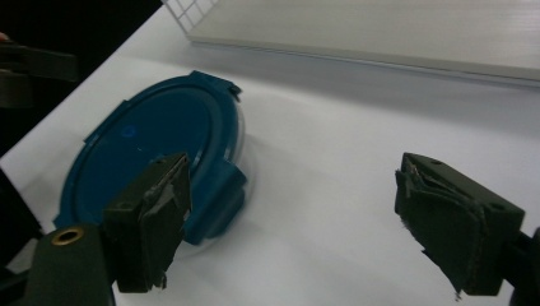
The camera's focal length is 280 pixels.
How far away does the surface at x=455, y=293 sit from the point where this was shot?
About 148mm
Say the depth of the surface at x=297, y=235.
About 196mm
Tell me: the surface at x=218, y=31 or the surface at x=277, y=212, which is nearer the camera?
The surface at x=277, y=212
